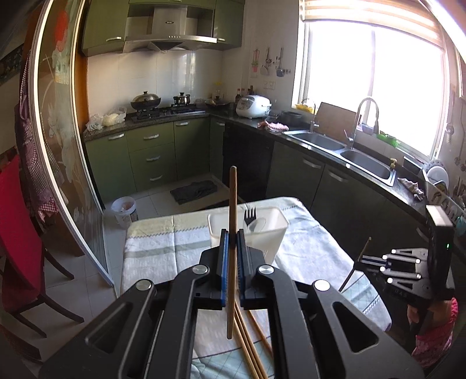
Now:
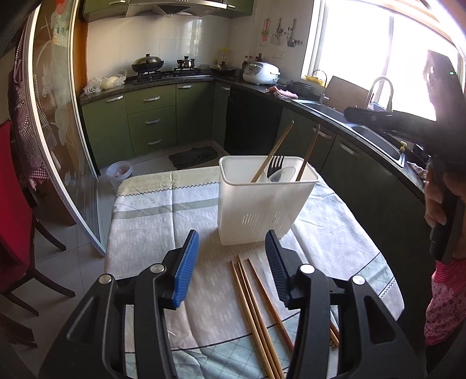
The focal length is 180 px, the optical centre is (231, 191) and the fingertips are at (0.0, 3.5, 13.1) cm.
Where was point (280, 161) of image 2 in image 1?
[254, 213]
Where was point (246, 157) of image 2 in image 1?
[228, 212]
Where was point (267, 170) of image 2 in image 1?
[244, 221]
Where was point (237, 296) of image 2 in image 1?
[229, 318]
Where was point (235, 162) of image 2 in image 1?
[219, 217]
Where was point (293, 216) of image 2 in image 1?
[272, 254]
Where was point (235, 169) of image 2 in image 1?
[219, 223]
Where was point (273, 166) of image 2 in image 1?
[249, 216]
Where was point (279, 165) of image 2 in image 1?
[253, 216]
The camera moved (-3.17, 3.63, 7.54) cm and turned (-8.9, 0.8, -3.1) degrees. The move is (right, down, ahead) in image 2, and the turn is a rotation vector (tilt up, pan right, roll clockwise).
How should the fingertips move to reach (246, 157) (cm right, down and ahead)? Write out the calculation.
In image 1: (228, 212)
Lens distortion: small
With the camera's turn undone = (228, 212) rotated by (8.9, -0.8, 3.1) degrees = (225, 184)
Parallax in y = 184 - 157 = 27 px
Pixels from centre = 184 - 191 = -7 px
Depth = (focal length · move down - pixels from centre · move ahead) / parallax = (180 · 3.63 - (-7) · 7.54) / 27 = (653.4 - (-52.78)) / 27 = 706.18 / 27 = 26.2 cm
Right of the camera = (x - centre x) · depth / focal length = (246 - 231) · 26.2 / 180 = 2.2 cm
Down from the camera = (y - centre y) · depth / focal length = (157 - 191) · 26.2 / 180 = -4.9 cm
From the fingertips = (right, down, depth) - fingertips = (2.2, -4.9, 26.2) - (0.0, 3.5, 13.1) = (2.2, -8.4, 13.1) cm
Would the fingertips close on that exact spot? no
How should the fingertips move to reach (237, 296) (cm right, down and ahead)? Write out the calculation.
In image 1: (229, 318)
Lens distortion: too large to triangulate
Depth by eye ≈ 25.6 cm
Right of the camera ≈ 0.9 cm
Down from the camera ≈ 17.1 cm
From the fingertips = (right, down, depth) - fingertips = (0.9, 17.1, 25.6) - (0.0, 3.5, 13.1) = (0.9, 13.6, 12.5) cm
Would the fingertips close on that exact spot? no
